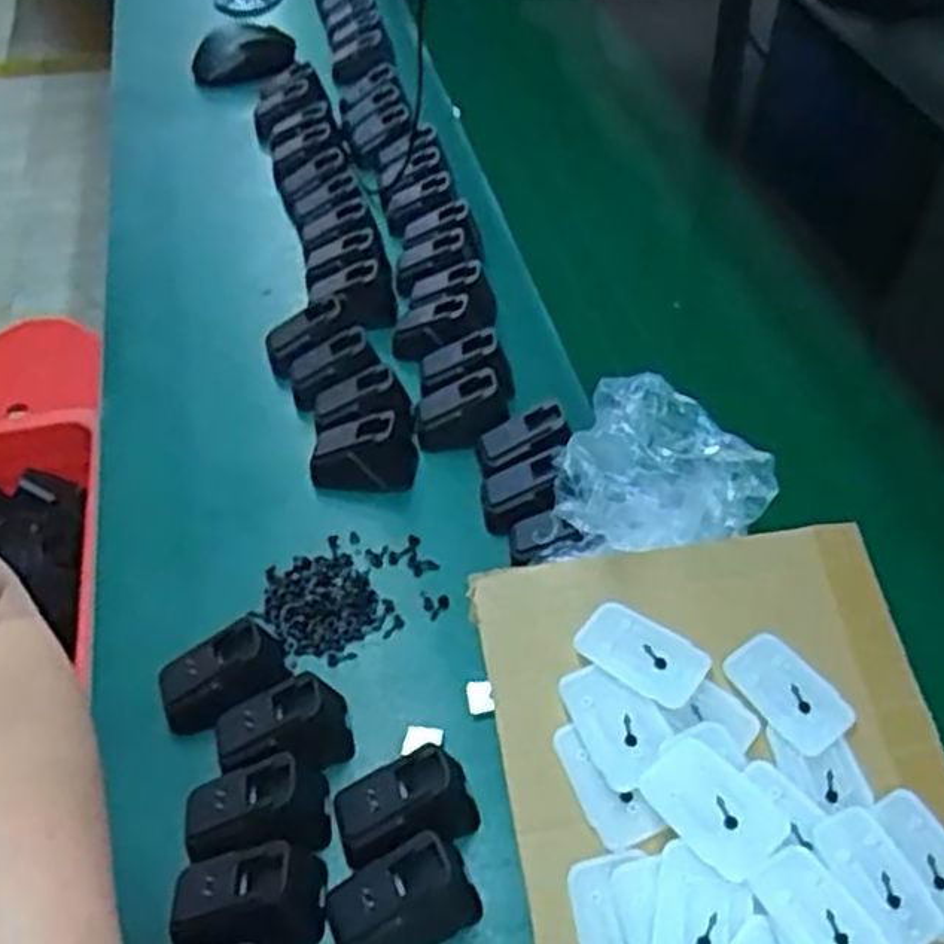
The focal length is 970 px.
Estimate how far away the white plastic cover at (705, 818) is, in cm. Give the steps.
Opposite edges: (659, 756), (768, 860)
Actual size ≈ 7.3 cm
Apparent size = √((768 − 659)² + (860 − 756)²) = 151 px
Distance from the camera = focal length × actual size / apparent size = 970 × 7.3 / 151 = 46.9 cm
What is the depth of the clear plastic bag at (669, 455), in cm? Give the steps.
Opposite edges: (554, 480), (778, 480)
Actual size ≈ 13.1 cm
Apparent size = 778 − 554 = 224 px
Distance from the camera = focal length × actual size / apparent size = 970 × 13.1 / 224 = 56.7 cm
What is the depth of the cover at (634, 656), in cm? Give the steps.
Opposite edges: (587, 619), (698, 689)
Actual size ≈ 7.0 cm
Apparent size = √((698 − 587)² + (689 − 619)²) = 131 px
Distance from the camera = focal length × actual size / apparent size = 970 × 7.0 / 131 = 51.8 cm
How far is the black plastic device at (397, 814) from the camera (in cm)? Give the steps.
Opposite edges: (337, 823), (467, 786)
Actual size ≈ 6.8 cm
Apparent size = √((467 − 337)² + (823 − 786)²) = 135 px
Distance from the camera = focal length × actual size / apparent size = 970 × 6.8 / 135 = 48.9 cm
